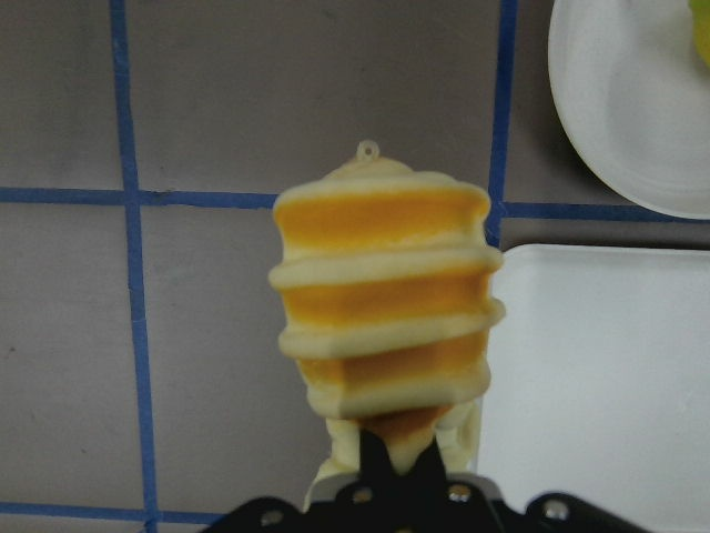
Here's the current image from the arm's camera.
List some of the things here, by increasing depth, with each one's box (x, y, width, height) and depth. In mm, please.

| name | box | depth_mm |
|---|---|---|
| white round plate | [548, 0, 162, 219] | 309 |
| white rectangular tray | [477, 244, 233, 288] | 350 |

